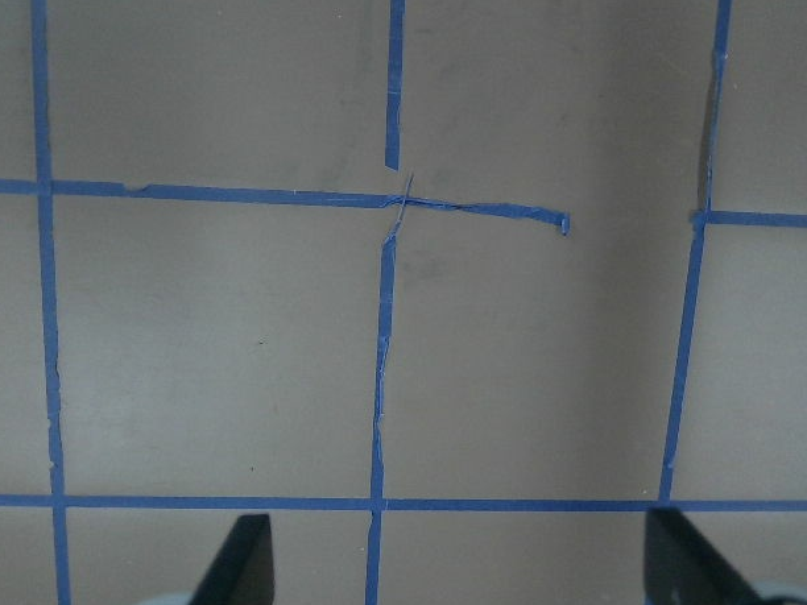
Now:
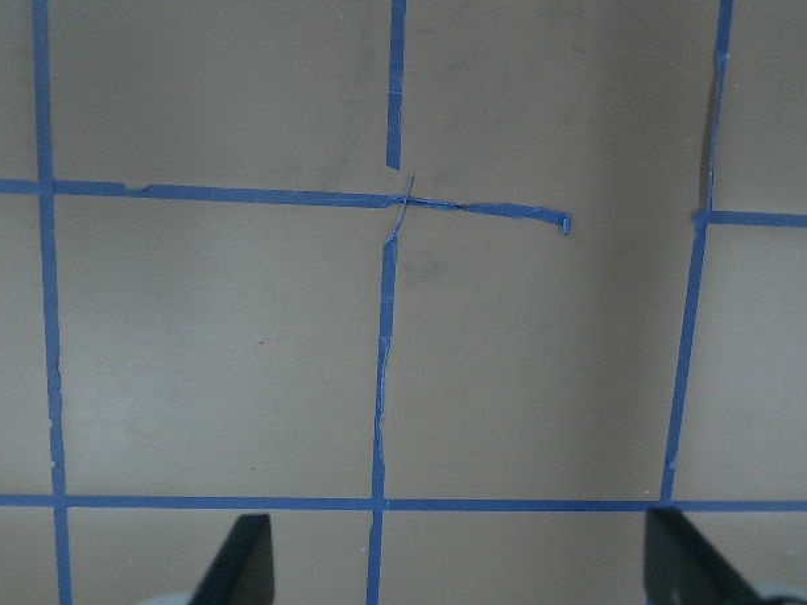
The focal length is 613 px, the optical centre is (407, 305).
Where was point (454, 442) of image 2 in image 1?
[453, 442]
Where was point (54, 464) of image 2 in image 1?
[53, 464]
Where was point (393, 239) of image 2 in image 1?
[392, 239]
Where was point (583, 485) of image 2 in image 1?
[582, 485]
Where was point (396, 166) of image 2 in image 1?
[394, 166]
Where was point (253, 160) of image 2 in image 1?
[252, 160]
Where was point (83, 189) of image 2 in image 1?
[82, 189]
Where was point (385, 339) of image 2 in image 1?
[384, 339]
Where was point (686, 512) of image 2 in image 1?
[685, 512]
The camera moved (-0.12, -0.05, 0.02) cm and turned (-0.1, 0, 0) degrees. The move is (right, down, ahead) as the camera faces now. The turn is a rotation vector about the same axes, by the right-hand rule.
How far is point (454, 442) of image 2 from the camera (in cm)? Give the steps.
Same point in image 1: (453, 442)
Lens distortion: small
Corrected for the turn = (453, 442) rotated by (0.1, 0, 0) degrees = (453, 441)
Shift in x = 453 − 454 = -1 px, too small to triangulate
Depth by eye ≈ 47.9 cm
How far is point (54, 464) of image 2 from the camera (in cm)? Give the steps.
Same point in image 1: (53, 464)
Lens distortion: small
Corrected for the turn = (53, 464) rotated by (0.1, 0, 0) degrees = (53, 463)
Shift in x = 53 − 54 = -1 px, too small to triangulate
Depth by eye ≈ 45.9 cm
